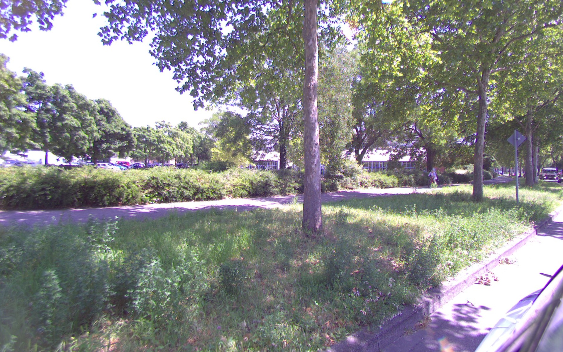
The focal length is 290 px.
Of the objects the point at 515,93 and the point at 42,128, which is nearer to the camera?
the point at 515,93

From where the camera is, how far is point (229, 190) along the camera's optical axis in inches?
531

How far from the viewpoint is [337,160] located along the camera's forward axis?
17.3 m

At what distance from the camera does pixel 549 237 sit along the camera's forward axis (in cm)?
697

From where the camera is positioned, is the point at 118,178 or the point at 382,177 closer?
the point at 118,178

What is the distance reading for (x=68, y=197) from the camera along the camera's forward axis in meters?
9.37

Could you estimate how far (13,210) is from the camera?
8818 millimetres

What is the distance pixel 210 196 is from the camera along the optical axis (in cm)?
1228

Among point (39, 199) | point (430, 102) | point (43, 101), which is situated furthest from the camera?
point (43, 101)

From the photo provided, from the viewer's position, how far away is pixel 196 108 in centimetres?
760

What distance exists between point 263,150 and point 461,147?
3213 cm

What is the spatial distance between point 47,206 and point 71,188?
33.2 inches

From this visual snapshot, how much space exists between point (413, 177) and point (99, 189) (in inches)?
958

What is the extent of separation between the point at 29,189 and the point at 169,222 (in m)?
5.57

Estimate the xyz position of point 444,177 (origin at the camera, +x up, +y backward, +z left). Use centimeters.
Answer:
(-43, -3076, -1768)

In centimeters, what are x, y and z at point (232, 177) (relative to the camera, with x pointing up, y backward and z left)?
(-25, -1425, 222)

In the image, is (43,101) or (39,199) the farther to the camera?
(43,101)

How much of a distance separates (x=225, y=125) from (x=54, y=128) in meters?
20.8

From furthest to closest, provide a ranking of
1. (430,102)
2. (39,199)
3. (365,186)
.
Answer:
(365,186) → (430,102) → (39,199)

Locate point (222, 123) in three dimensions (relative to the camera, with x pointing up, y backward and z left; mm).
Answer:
(3307, -20182, 3843)

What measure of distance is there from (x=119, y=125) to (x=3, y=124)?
15.2 metres

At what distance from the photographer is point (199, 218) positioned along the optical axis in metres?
7.26

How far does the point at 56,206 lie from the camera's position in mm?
9476
